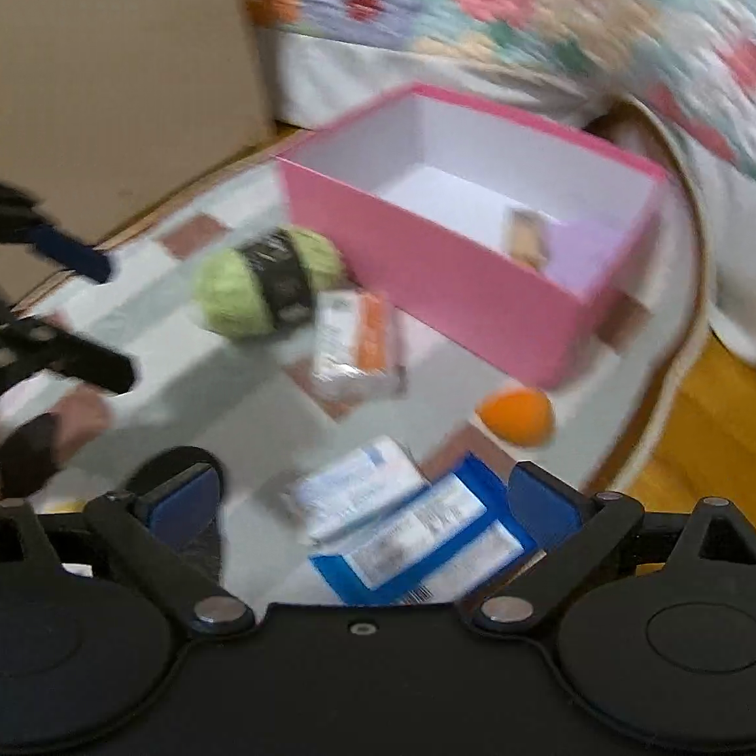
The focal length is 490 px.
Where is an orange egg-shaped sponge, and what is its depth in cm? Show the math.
Position in the image: (519, 414)
Opposite edges: (515, 388), (515, 444)
Size in pixels = 444 - 388 = 56 px
True size ≈ 3.7 cm
Distance = focal length * true size / size in pixels = 490 * 3.7 / 56 = 32.4 cm
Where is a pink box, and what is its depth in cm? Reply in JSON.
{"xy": [414, 184], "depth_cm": 52.1}
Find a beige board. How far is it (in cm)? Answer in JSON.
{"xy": [105, 75], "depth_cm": 41.4}
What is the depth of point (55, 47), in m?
0.351
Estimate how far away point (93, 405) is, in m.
0.377
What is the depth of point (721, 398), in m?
0.332
